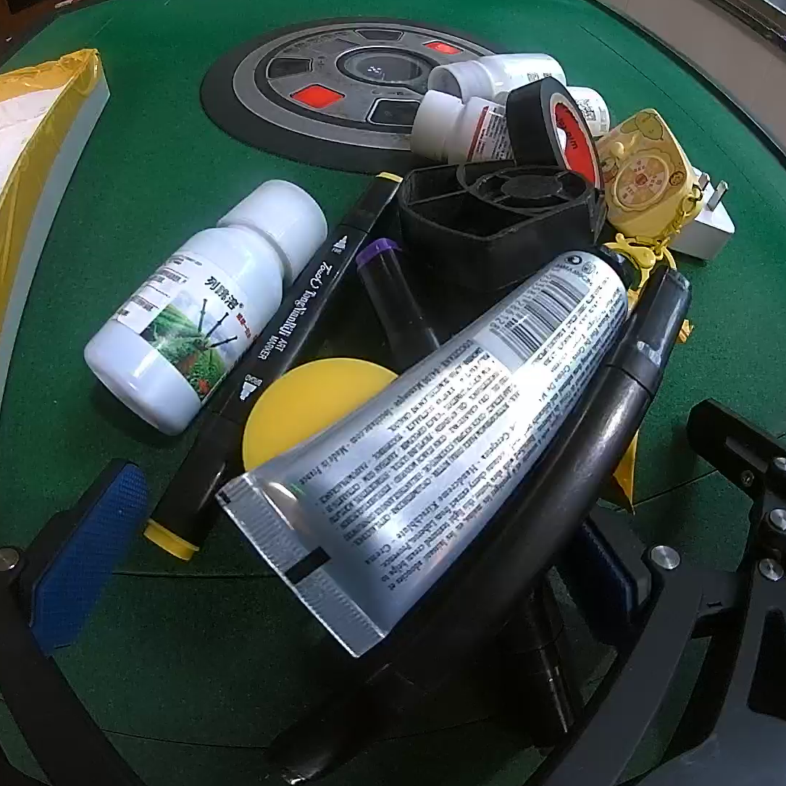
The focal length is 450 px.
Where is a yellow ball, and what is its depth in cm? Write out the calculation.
Pixel: (306, 408)
Endpoints: (241, 442), (367, 361)
Size in pixels = √((367 - 241)² + (442 - 361)²) = 150 px
Physical size ≈ 3.1 cm
Depth = focal length · physical size / size in pixels = 450 · 3.1 / 150 = 9.3 cm
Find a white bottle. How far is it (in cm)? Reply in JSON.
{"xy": [204, 307], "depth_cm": 10.4}
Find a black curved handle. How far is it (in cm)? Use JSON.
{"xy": [603, 437], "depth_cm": 6.9}
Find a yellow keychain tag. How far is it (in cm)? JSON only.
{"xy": [646, 177], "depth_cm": 13.9}
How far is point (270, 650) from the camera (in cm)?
9.5
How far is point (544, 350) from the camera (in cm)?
7.9
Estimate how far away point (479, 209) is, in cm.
11.4
